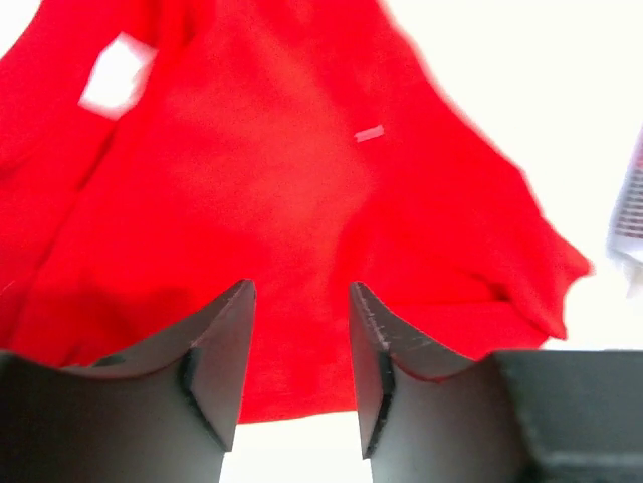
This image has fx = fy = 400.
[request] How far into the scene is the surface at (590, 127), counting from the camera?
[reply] Approximately 46.4 centimetres.
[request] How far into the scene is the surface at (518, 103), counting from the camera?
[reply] Approximately 36.1 centimetres.
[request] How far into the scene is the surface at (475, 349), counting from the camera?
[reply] Approximately 40.3 centimetres.
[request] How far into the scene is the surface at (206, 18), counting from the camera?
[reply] Approximately 18.3 centimetres.
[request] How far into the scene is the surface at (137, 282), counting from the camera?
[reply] Approximately 19.1 centimetres.
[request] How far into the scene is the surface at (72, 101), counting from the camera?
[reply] Approximately 16.0 centimetres.
